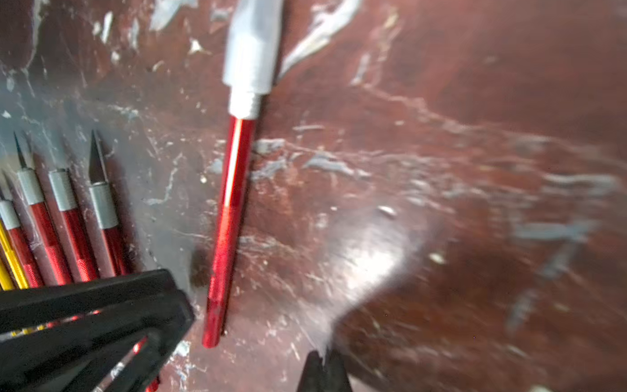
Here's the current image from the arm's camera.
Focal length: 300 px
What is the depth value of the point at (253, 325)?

12.0 centimetres

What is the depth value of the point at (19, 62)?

17.1 centimetres

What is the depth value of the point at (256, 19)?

7.9 centimetres

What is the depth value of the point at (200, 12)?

9.4 centimetres

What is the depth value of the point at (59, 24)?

13.9 centimetres

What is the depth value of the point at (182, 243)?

13.1 centimetres

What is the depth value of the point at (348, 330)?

9.5 centimetres

